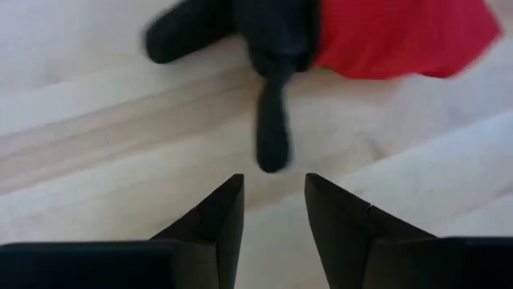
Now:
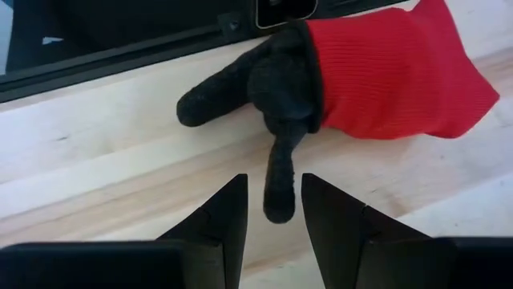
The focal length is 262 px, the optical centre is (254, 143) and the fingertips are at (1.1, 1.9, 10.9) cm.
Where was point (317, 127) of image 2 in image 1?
[306, 65]
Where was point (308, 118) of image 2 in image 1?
[300, 55]
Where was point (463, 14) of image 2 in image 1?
out of view
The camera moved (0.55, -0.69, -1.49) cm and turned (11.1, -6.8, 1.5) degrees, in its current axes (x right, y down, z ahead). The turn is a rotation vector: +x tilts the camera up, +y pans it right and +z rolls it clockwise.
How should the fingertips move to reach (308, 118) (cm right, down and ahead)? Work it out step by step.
Match in image 1: (300, 55)
Lens distortion: small
With the camera's turn undone = (300, 55) rotated by (-11.1, 6.8, -1.5) degrees = (328, 106)
Parallax in x = 328 - 308 = 20 px
Pixels from centre = 328 - 254 = 74 px
Depth = (focal length · move right - pixels from centre · move ahead) / parallax = (262 · 0.55 - 74 · (-1.49)) / 20 = (144.1 - (-110.26)) / 20 = 254.36 / 20 = 12.7 cm
Right of the camera = (x - centre x) · depth / focal length = (308 - 254) · 12.7 / 262 = 2.6 cm
Down from the camera = (y - centre y) · depth / focal length = (118 - 143) · 12.7 / 262 = -1.2 cm
From the fingertips = (right, down, depth) - fingertips = (2.6, -1.2, 12.7) - (1.1, 1.9, 10.9) = (1.5, -3.1, 1.8) cm
Between the fingers? no
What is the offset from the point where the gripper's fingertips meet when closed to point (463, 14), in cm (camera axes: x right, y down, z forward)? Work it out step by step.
Match in image 1: out of view, so can't triangulate
Depth ≈ 20.2 cm
Right of the camera ≈ 16.4 cm
Down from the camera ≈ -10.2 cm
From the fingertips = (right, down, depth) - fingertips = (16.4, -10.2, 20.2) - (1.1, 1.9, 10.9) = (15.3, -12.1, 9.3) cm
Between the fingers? no
